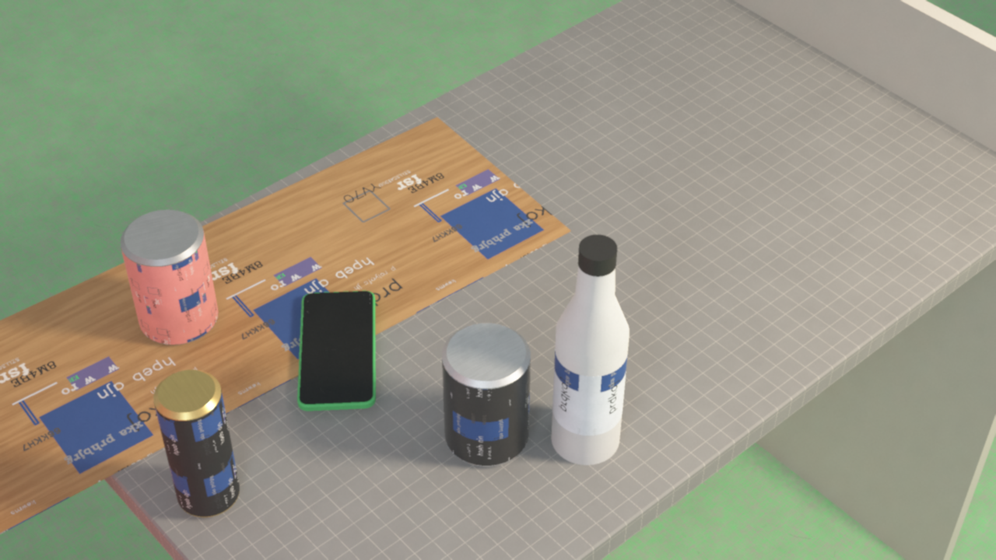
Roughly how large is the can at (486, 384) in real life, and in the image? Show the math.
Actual size: about 12.6 cm
Opposite edges: (486, 323), (486, 466)
Apparent size = 466 - 323 = 143 px
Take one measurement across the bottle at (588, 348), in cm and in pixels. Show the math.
Actual size: about 5.9 cm
Opposite edges: (555, 347), (627, 351)
Apparent size = sqrt((627 - 555)^2 + (351 - 347)^2) = 72 px
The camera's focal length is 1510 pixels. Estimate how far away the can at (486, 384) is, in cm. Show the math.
Distance = focal length * actual size / apparent size = 1510 * 12.6 / 143 = 133.0 cm
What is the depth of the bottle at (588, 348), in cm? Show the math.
Distance = focal length * actual size / apparent size = 1510 * 5.9 / 72 = 123.7 cm
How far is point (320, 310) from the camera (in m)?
1.429
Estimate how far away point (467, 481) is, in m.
1.297
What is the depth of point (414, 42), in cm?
293.3
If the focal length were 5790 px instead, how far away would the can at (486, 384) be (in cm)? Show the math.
Distance = focal length * actual size / apparent size = 5790 * 12.6 / 143 = 510.2 cm
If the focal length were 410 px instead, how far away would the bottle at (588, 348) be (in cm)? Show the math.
Distance = focal length * actual size / apparent size = 410 * 5.9 / 72 = 33.6 cm
